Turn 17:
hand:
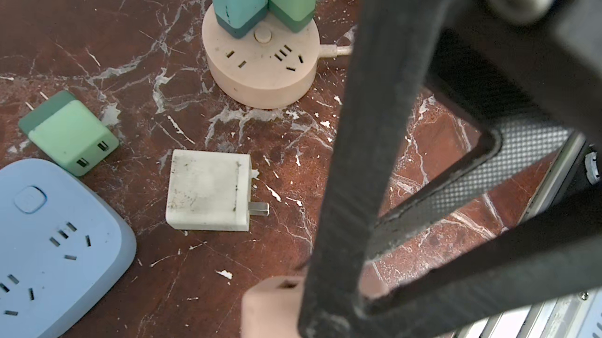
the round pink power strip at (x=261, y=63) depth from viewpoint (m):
0.270
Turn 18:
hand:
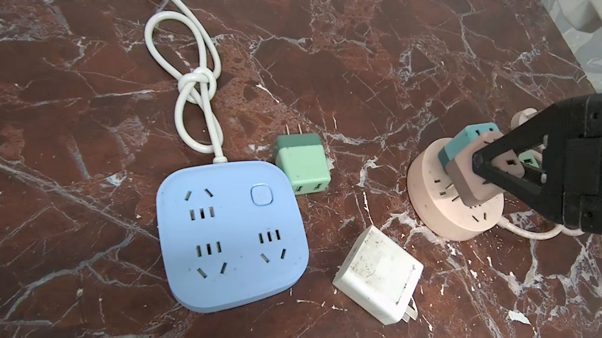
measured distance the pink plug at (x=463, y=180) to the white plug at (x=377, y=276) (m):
0.104
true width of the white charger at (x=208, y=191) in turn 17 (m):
0.058
